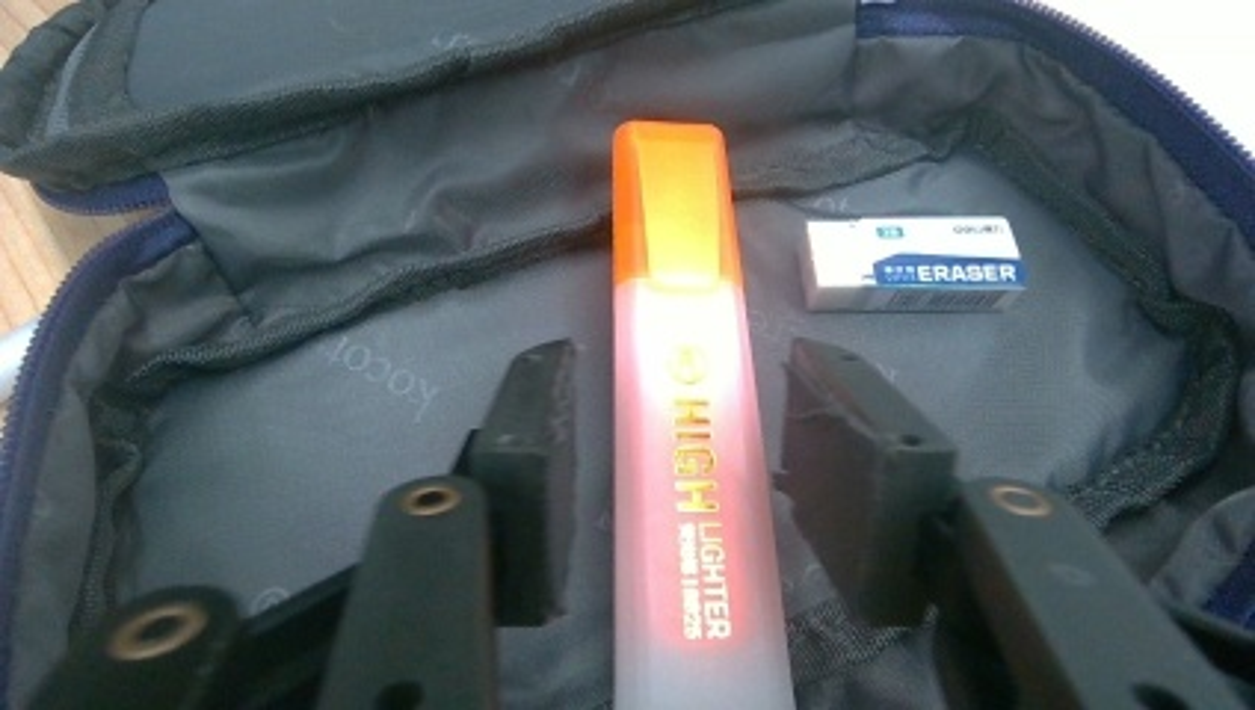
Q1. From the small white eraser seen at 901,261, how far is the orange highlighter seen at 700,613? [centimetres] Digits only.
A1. 8

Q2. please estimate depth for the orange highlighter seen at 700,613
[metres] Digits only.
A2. 0.09

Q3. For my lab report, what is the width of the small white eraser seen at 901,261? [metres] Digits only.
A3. 0.02

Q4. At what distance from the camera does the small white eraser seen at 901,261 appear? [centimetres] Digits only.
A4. 13

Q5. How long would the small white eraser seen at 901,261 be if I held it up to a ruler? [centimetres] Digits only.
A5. 4

